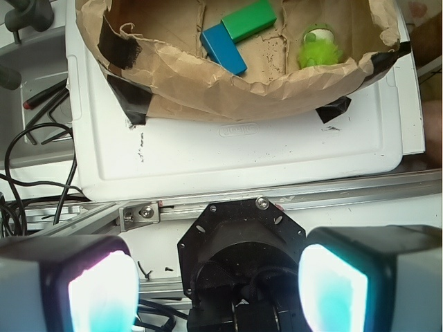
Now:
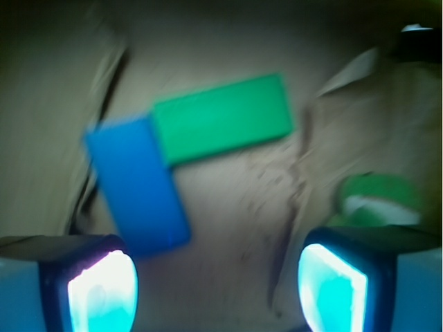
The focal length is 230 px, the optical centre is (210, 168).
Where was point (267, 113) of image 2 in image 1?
[265, 13]
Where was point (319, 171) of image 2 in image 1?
[291, 33]
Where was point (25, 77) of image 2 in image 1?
[167, 23]
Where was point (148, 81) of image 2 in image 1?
[216, 15]
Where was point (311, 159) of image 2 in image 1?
[287, 29]
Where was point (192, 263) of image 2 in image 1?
[248, 81]
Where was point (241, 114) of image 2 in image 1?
[255, 16]
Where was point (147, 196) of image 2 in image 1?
[228, 51]
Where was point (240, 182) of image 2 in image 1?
[261, 46]
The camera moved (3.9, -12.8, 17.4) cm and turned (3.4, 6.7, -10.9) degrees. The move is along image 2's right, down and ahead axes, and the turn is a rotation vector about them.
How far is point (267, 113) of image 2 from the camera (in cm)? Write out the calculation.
Same point in image 1: (265, 13)
Lens distortion: too large to triangulate
Depth ≈ 10.0 cm
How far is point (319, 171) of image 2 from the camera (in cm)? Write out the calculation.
Same point in image 1: (291, 33)
Lens distortion: too large to triangulate
Depth ≈ 10.9 cm
